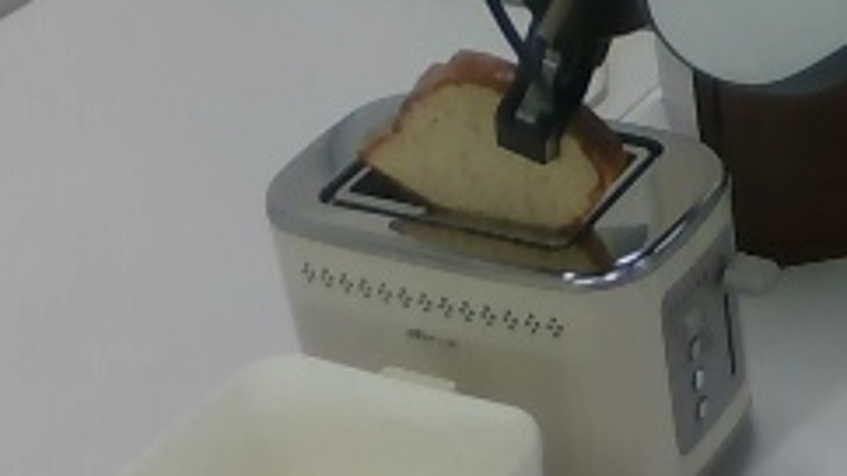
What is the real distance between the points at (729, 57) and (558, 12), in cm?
18.6
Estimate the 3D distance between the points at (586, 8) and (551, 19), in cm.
2.0
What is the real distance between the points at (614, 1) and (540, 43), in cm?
4.7
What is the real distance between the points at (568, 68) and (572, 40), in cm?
1.7
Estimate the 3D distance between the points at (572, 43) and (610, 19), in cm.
2.4
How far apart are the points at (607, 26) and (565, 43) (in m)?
0.023
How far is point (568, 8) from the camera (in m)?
0.942
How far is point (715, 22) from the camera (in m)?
0.769
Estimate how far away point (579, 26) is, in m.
0.951
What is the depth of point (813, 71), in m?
0.785
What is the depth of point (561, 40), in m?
0.959
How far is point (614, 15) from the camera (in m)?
0.946
